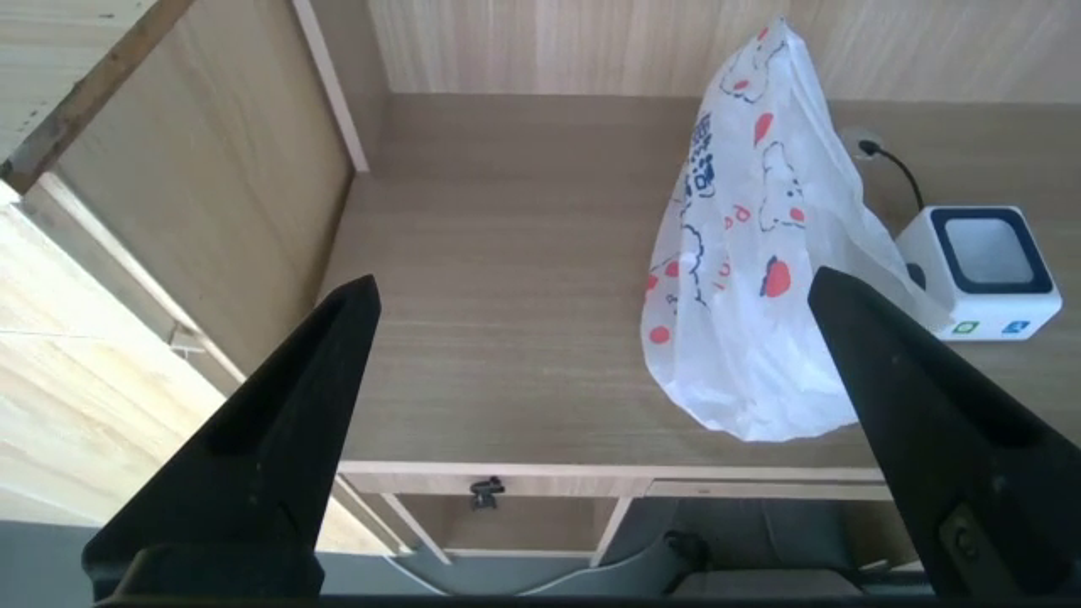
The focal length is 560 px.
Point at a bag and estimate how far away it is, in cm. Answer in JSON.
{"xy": [767, 220], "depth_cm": 39.9}
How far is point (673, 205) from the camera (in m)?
0.553
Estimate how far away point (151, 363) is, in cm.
40.2
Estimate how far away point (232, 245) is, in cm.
42.7
